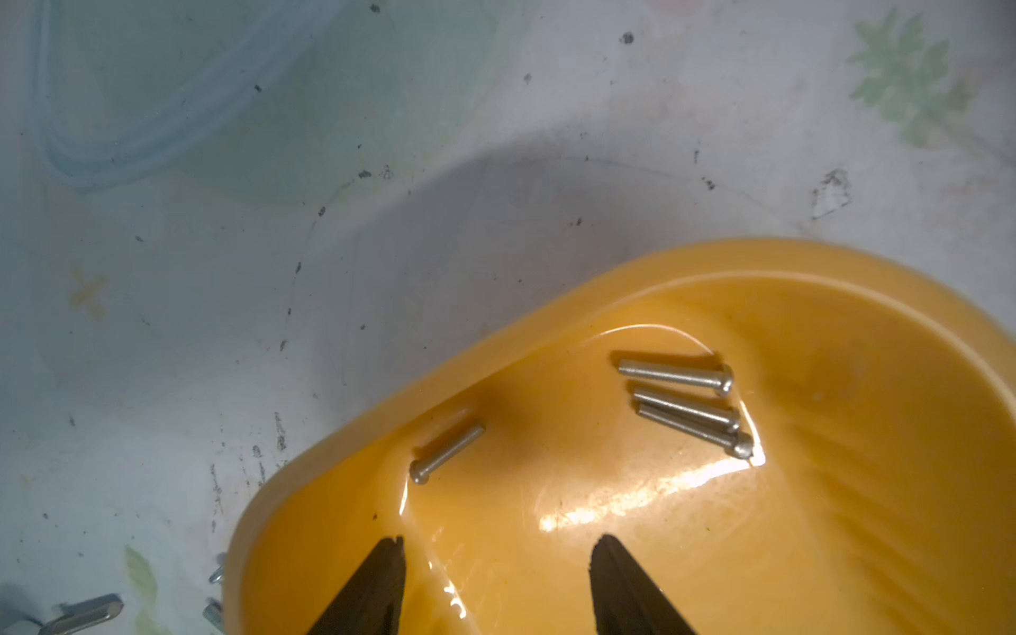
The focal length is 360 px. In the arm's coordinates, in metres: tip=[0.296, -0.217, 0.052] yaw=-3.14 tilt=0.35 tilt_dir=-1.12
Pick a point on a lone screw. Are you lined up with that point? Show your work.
Lone screw: pixel (445, 453)
Where the gripper would land: (512, 467)
Offset right in the image ≈ -0.025 m
Offset up in the image ≈ 0.004 m
Image right, in the arm's axes = (cos(yaw), sin(yaw)) = (cos(-3.14), sin(-3.14)) = (-1.000, -0.002)
Image up, in the arm's axes = (-sin(yaw), cos(yaw)) = (0.002, -1.000)
Move = offset right · image right + offset up · image up = -0.025 · (-1.000, -0.002) + 0.004 · (0.002, -1.000) = (0.025, -0.004) m
Goal = tip + move = (0.296, -0.217) + (0.025, -0.004) = (0.321, -0.221) m
Distance to move = √(0.025² + (-0.004)²) = 0.025 m
Lined up (within 0.02 m)? 0.025 ≥ 0.02, so no
